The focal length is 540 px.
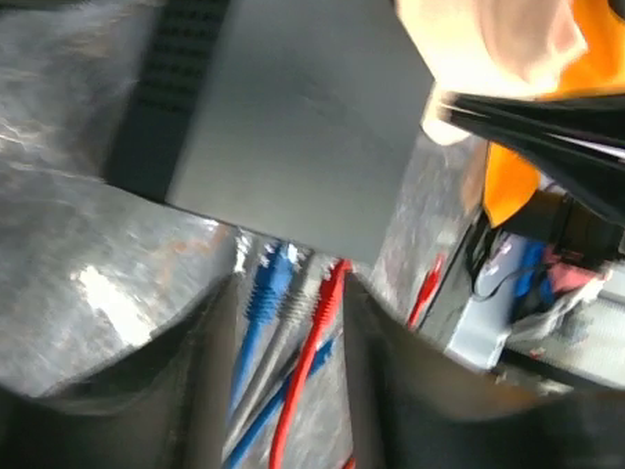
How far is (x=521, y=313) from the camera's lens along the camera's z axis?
1045 millimetres

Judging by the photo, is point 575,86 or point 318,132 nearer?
point 318,132

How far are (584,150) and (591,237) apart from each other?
16.77 inches

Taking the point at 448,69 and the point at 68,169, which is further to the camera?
the point at 448,69

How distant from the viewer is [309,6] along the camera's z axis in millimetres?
162

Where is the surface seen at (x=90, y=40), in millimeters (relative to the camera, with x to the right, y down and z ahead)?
(-55, -48, 129)

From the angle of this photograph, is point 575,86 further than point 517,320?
No

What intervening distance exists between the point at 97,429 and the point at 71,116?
0.11 m

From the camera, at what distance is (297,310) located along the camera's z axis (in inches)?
9.31

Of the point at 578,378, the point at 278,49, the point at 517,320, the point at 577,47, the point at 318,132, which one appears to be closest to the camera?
the point at 278,49

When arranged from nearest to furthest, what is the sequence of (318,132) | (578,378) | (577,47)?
(318,132) → (577,47) → (578,378)

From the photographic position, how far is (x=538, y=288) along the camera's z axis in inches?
39.05

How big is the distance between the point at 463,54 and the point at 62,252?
0.25 m

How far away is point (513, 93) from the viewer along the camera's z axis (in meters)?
0.35

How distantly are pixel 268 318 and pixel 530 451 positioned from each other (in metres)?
0.18

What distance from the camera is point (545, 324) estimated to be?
1016mm

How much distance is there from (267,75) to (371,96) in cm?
7.2

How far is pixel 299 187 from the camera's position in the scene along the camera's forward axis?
0.19 meters

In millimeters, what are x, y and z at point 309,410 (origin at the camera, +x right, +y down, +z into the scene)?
(-2, 103, 321)

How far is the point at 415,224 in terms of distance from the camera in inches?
15.60

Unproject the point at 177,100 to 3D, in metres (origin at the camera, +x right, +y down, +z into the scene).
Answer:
(-0.034, -0.034, 0.135)

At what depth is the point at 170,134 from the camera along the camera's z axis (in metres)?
0.13

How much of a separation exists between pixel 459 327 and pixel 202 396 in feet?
1.98
